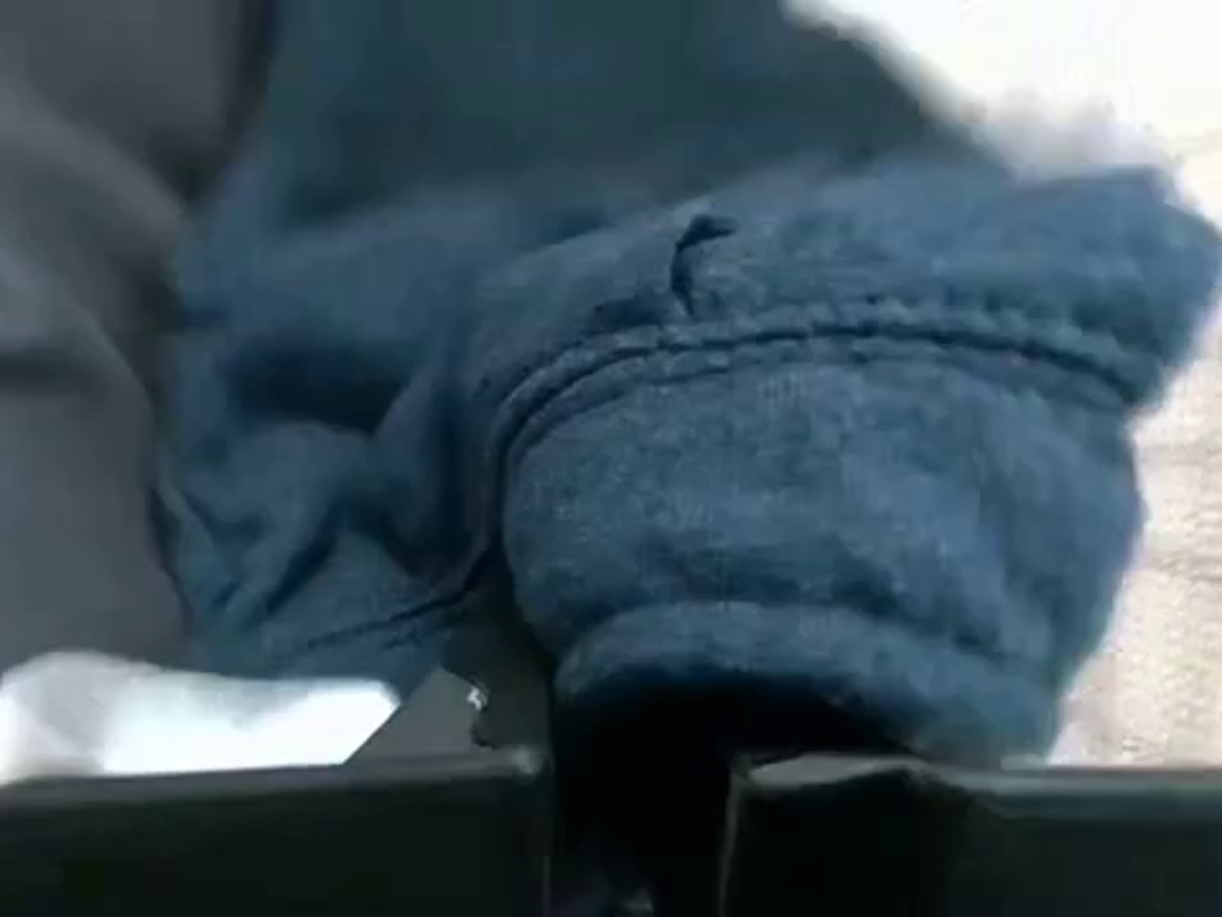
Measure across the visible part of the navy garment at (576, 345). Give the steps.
Real span ≈ 16.1 cm
Edge pixels: (180, 299), (1134, 411)
Span in pixels = √((1134 - 180)² + (411 - 299)²) = 961 px
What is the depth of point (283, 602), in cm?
15.1
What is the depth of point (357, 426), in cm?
15.8
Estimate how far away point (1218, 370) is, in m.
0.196
